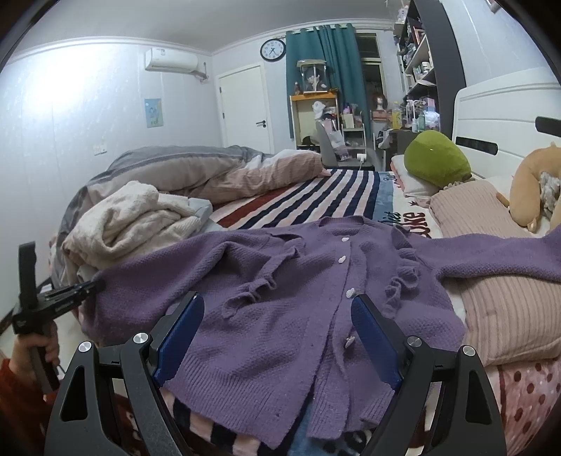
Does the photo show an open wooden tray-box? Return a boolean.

False

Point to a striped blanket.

(309, 196)

